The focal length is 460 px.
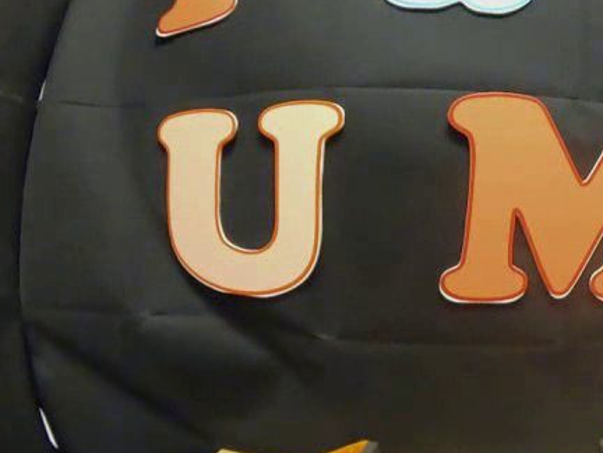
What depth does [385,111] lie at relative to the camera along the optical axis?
1.947 feet

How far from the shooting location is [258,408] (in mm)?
696

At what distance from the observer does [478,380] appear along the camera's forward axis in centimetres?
56.0

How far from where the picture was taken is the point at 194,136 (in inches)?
26.91

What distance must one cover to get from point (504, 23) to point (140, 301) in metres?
0.759

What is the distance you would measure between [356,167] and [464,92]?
18.9 cm

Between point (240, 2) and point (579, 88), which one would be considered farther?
point (240, 2)

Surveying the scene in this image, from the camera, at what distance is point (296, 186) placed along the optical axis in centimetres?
63.1

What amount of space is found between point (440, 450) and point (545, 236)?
412 mm

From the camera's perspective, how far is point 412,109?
58.3 centimetres

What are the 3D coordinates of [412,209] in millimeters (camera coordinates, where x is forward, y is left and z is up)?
(582, -147, 27)

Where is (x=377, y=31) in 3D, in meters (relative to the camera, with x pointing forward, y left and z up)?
(0.601, -0.089, 0.326)

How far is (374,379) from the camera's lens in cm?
61.3

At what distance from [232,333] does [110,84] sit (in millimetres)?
539

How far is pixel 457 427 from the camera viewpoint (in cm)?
57.9

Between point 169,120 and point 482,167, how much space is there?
0.494 meters

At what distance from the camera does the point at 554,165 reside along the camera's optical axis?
0.504m

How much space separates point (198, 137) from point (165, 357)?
406 mm

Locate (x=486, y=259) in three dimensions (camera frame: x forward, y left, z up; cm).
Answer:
(53.9, -23.8, -4.9)

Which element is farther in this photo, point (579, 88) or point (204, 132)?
point (204, 132)
